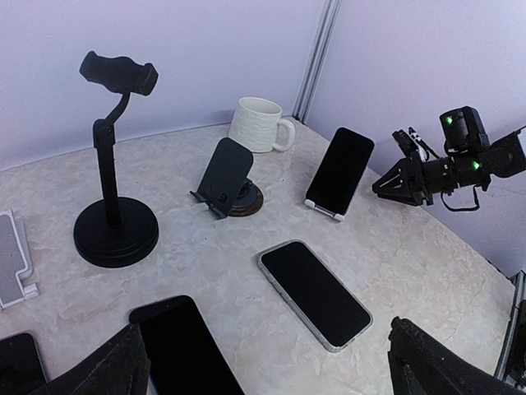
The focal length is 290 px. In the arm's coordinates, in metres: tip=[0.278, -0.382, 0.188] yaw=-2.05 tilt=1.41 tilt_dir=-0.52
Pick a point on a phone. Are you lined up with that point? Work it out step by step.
Phone: at (334, 316)
Where the gripper would land, going straight down: below the picture
Error right in the picture ≈ 0.119 m
Error up in the picture ≈ 0.119 m
Picture right, in the arm's axes = (cos(yaw), sin(yaw)) = (cos(-2.05), sin(-2.05)) = (-0.461, -0.887)
Picture up, in the arm's axes = (-sin(yaw), cos(yaw)) = (0.887, -0.461)
Move = error right * picture right + error up * picture up = 0.119 * (-0.461, -0.887) + 0.119 * (0.887, -0.461) = (0.051, -0.160) m
Target = tip + move = (0.278, -0.382) + (0.051, -0.160) = (0.329, -0.542) m
Distance to move = sqrt(0.051^2 + (-0.160)^2) = 0.168 m
Lined up (within 0.02 m)? 0.168 >= 0.02, so no
